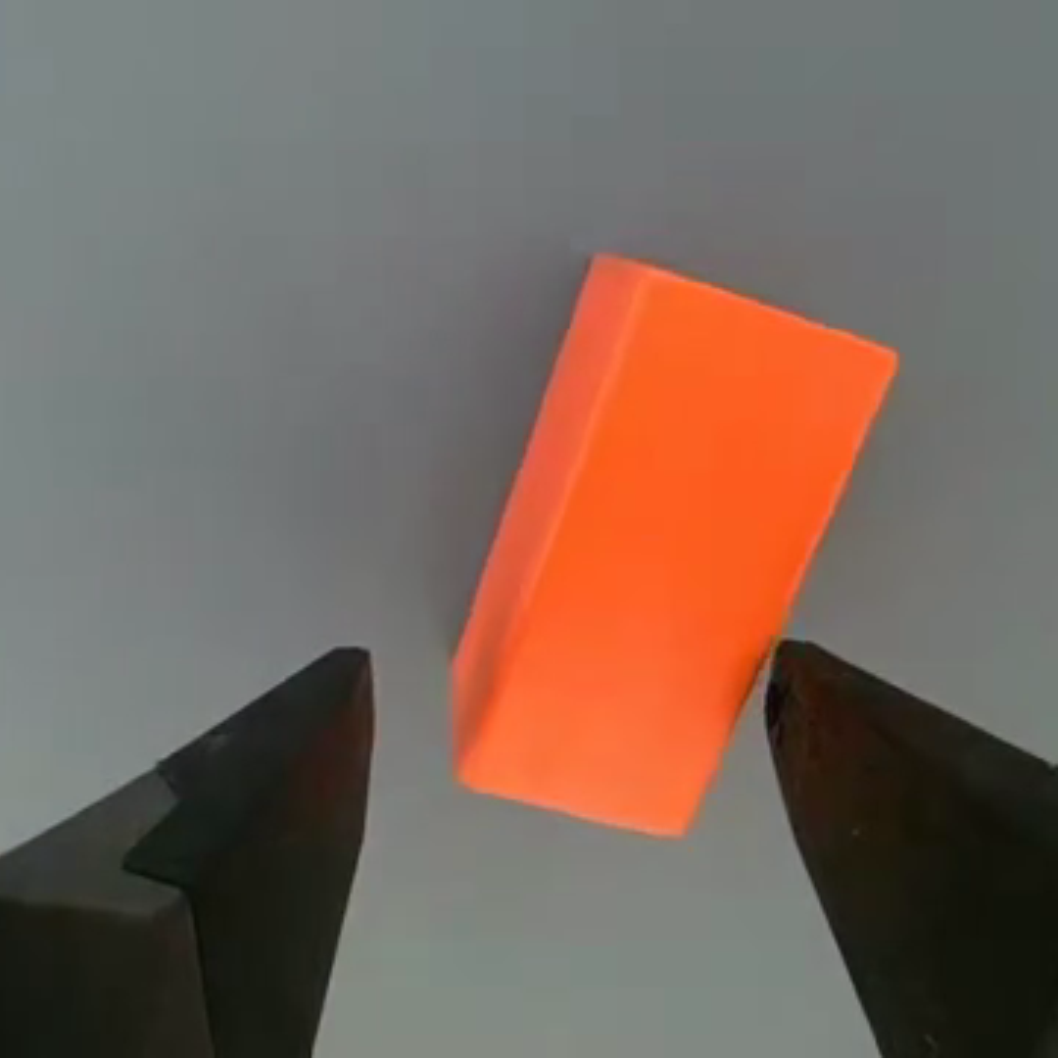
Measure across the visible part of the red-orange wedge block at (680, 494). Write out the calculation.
Physical size ~ 6.1 cm
Opposite edges: (569, 812), (749, 302)
Apparent size = sqrt((749 - 569)**2 + (812 - 302)**2) = 541 px
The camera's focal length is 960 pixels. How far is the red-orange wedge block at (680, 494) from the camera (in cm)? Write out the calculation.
Distance = focal length * physical size / apparent size = 960 * 6.1 / 541 = 10.8 cm
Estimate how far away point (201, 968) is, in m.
0.06
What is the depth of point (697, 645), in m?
0.11
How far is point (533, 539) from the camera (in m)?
0.11
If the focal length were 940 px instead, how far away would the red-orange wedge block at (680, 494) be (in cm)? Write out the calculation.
Distance = focal length * physical size / apparent size = 940 * 6.1 / 541 = 10.6 cm
